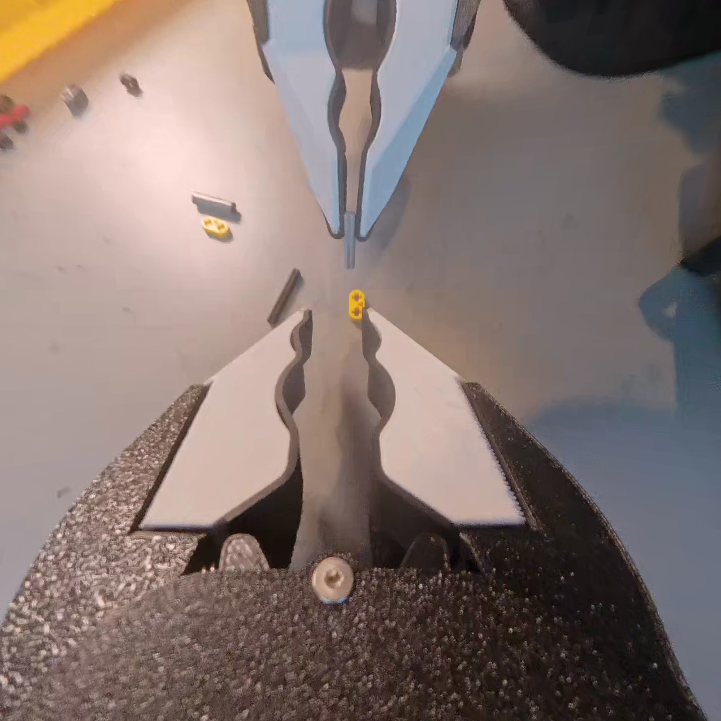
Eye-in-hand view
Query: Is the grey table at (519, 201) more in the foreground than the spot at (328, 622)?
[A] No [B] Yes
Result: A
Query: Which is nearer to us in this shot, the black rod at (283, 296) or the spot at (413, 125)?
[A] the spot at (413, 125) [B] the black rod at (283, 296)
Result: A
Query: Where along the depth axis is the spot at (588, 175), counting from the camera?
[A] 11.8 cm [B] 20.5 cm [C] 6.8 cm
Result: B
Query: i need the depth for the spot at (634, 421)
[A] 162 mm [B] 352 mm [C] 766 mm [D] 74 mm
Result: A
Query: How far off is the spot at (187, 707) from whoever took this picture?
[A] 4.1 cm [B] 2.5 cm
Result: A
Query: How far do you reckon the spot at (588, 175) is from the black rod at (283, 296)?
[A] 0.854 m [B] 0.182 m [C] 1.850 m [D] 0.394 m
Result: B
